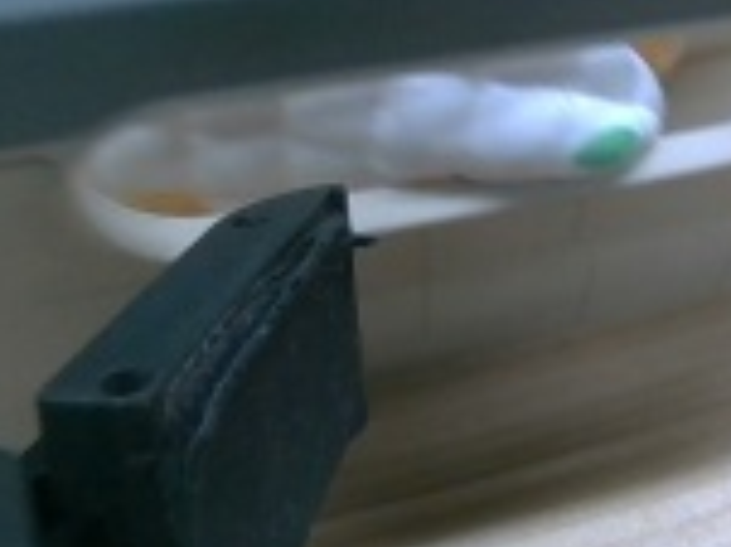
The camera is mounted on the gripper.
1. I'd like the distance from the camera to the grey bin at (x=394, y=21). Report lengths in cm. Number only.
9.5
2. What is the distance between the surface at (x=205, y=438) and the grey bin at (x=394, y=21), measured point to point in cm? Number only.
4.2
3. Which is the closer of the two, the surface at (x=205, y=438) or the surface at (x=593, y=26)?
surface at (x=205, y=438)
4. Depth reading at the surface at (x=602, y=99) in cm? Number only.
11.9
